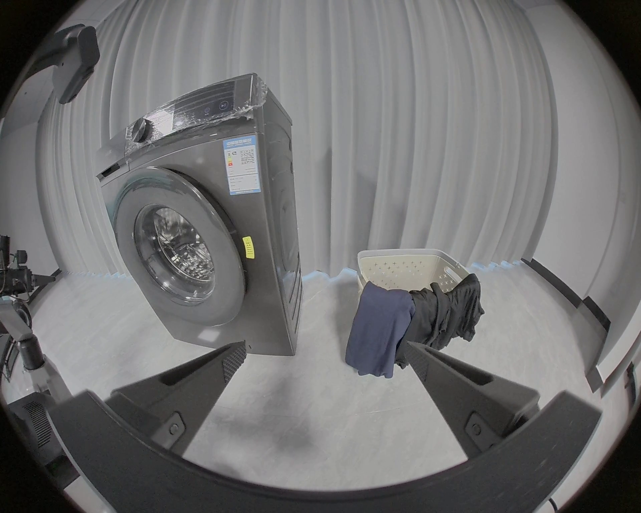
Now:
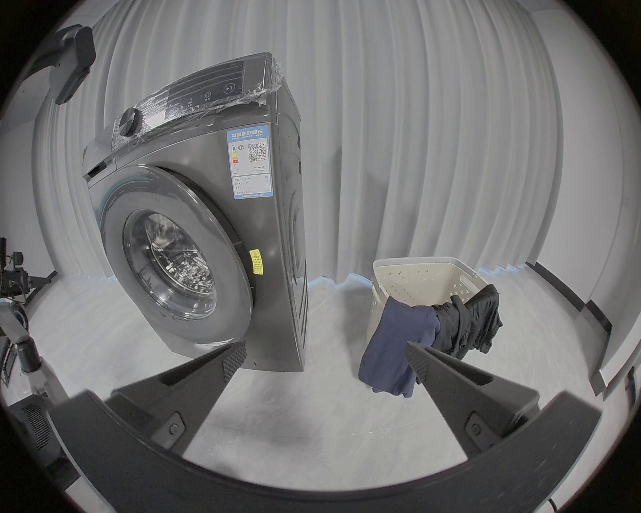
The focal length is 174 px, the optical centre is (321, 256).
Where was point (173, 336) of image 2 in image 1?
[175, 322]
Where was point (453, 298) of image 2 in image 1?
[432, 285]
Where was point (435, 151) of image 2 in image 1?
[423, 149]
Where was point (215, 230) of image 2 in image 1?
[214, 219]
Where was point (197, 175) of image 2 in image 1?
[200, 176]
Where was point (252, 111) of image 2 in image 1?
[243, 123]
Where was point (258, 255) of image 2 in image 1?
[250, 242]
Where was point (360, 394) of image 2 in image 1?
[347, 377]
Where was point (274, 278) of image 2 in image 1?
[264, 262]
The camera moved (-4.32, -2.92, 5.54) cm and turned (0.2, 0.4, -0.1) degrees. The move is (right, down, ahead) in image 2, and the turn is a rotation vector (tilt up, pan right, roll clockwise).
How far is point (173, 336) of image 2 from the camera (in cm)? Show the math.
In image 1: (175, 322)
Lens distortion: too large to triangulate
Estimated depth ≈ 48.1 cm
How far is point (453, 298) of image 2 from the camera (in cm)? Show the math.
In image 1: (432, 285)
Lens distortion: too large to triangulate
Estimated depth ≈ 41.6 cm
